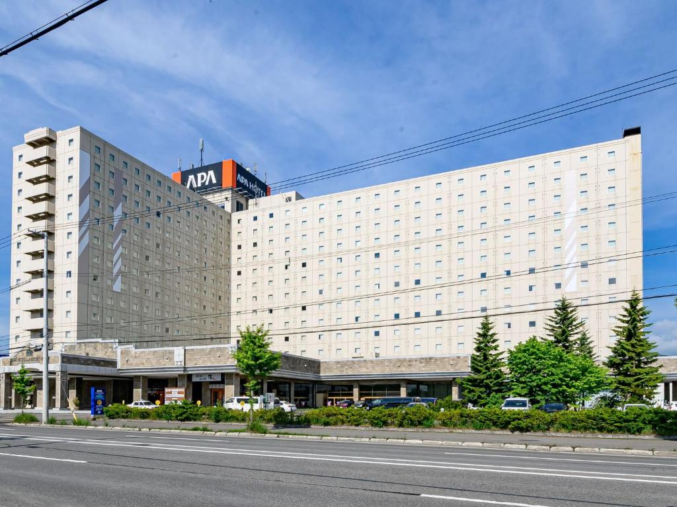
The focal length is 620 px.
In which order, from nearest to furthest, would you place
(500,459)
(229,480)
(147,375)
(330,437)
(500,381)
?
(229,480) → (500,459) → (330,437) → (500,381) → (147,375)

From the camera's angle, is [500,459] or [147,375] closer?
[500,459]

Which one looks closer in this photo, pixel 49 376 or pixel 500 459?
pixel 500 459

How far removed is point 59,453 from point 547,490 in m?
15.8

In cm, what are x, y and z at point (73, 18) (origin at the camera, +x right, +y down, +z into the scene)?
(-418, -370, 977)

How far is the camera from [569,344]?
64438 millimetres

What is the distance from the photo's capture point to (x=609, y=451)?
2341cm

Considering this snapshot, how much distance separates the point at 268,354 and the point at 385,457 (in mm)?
18758

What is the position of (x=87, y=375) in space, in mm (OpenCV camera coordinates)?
(-28200, 13710, 69750)

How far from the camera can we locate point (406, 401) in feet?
202

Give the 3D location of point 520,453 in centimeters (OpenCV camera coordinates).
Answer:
(643, 708, 2191)

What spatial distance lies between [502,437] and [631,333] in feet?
116

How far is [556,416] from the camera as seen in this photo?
1163 inches

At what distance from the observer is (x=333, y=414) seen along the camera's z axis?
115ft

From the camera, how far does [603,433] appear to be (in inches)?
1117

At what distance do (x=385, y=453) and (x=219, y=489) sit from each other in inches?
366

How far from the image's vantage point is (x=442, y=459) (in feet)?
62.1

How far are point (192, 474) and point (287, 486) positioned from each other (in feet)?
9.89

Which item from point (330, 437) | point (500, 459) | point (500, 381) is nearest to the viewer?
point (500, 459)

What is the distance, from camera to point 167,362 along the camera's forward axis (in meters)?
66.1

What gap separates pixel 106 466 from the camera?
16766mm

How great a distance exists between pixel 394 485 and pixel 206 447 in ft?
36.9

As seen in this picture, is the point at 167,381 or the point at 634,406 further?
the point at 167,381
